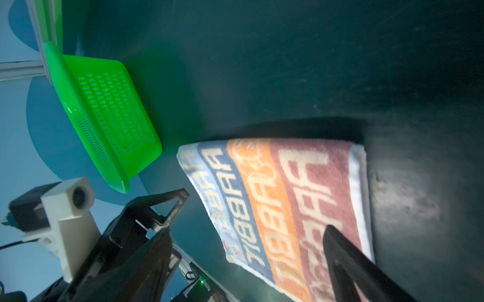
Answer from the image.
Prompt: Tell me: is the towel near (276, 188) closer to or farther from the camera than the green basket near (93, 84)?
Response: Closer

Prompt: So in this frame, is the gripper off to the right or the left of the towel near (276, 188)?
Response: Left

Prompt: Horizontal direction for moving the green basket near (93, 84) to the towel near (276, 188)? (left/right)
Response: Right

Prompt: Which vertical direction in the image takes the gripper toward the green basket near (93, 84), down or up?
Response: Up

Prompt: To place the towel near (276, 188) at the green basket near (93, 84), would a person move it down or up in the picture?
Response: Up

